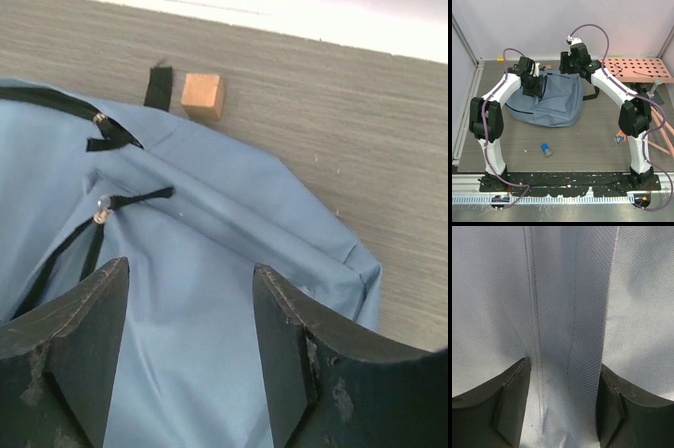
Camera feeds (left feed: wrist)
(1) I'm checking: the bag at (x=209, y=243) further than 10 centimetres from the camera? (Y/N)
Solution: Y
(2) Which has the lower depth value, the spot at pixel (x=88, y=283) or the small wooden block at (x=204, y=94)?
Solution: the spot at pixel (x=88, y=283)
(3) What distance separates the spot at pixel (x=80, y=175) from the small wooden block at (x=204, y=94)?
Solution: 12.8 centimetres
(4) Say which is more distant from the camera: the spot at pixel (x=157, y=55) or the spot at pixel (x=45, y=359).
Solution: the spot at pixel (x=157, y=55)
(5) In this picture, how far from the camera is the spot at pixel (x=142, y=359)?
Solution: 25.2 centimetres
(6) What's the straight distance from the bag at (x=209, y=243) over to the spot at pixel (x=157, y=55)?
Solution: 22.6 centimetres
